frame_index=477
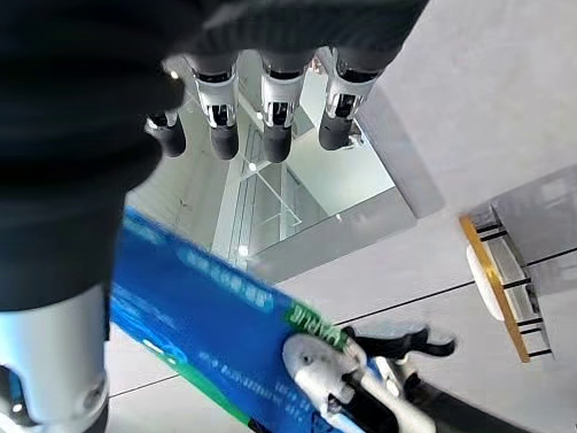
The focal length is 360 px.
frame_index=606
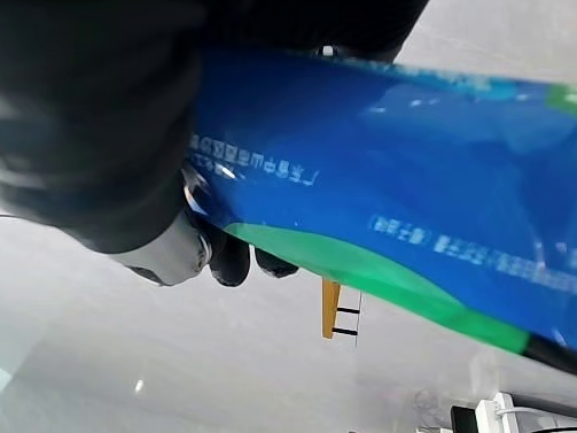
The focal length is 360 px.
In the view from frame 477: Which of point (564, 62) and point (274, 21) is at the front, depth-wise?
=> point (274, 21)
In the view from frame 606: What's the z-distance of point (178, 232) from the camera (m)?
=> 0.087 metres
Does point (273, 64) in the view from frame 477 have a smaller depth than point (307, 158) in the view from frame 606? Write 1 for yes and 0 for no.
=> 0
